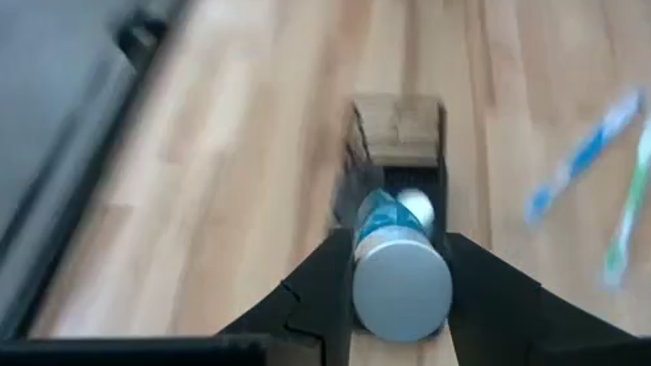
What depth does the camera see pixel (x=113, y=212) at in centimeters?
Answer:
41.7 cm
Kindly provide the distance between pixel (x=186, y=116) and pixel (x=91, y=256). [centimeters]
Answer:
16.2 cm
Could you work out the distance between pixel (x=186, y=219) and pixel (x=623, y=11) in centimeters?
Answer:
48.5 cm
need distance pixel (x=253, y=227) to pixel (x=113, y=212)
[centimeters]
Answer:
13.8 cm
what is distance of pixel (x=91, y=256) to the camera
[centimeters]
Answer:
39.8 cm
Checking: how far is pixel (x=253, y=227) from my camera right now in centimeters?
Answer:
38.7 cm
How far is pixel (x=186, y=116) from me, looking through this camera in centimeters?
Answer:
46.1 cm
